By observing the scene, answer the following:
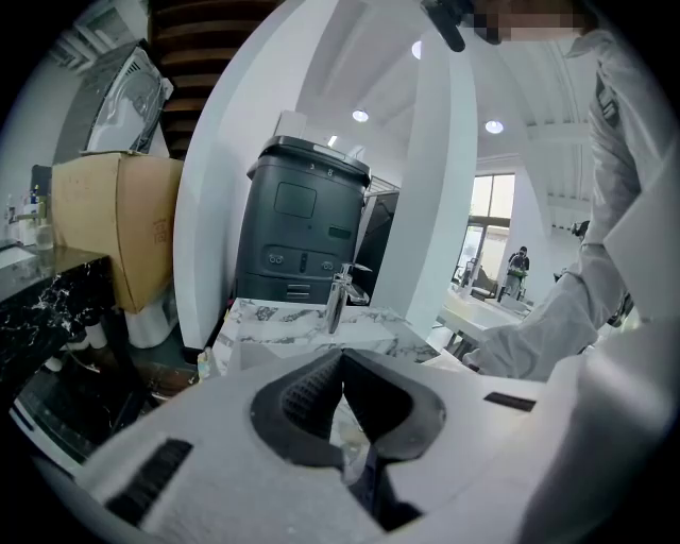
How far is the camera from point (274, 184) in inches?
21.75

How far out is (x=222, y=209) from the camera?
2.045 ft

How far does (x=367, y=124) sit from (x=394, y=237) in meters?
5.365

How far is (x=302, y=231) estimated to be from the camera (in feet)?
2.084

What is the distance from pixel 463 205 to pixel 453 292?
519 millimetres

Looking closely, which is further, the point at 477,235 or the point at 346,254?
the point at 477,235

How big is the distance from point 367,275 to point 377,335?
0.615 meters

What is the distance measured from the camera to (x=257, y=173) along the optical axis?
552mm

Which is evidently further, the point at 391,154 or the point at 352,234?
the point at 391,154

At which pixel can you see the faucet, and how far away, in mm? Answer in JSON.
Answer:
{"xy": [338, 301], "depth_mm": 347}

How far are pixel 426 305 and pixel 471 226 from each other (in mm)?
6226

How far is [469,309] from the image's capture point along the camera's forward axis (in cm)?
70.4

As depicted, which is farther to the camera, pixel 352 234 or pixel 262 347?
pixel 352 234

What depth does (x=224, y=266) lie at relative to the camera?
0.792 metres

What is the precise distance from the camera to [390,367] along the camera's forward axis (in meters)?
0.077

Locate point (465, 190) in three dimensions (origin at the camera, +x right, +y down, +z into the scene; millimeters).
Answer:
(487, -314, 485)

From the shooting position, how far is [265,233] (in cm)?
58.9

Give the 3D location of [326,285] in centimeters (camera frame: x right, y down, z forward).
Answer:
(-6.1, 6.3, 75.2)
